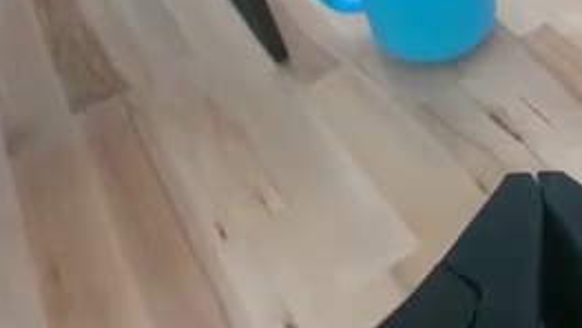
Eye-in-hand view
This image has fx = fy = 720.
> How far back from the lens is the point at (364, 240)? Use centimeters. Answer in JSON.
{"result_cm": 38.0}
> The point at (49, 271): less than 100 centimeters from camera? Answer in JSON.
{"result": true}
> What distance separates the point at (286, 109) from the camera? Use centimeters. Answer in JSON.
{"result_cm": 45.9}
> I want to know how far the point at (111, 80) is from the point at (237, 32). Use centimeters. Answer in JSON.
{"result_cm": 9.0}
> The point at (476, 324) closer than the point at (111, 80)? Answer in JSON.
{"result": true}
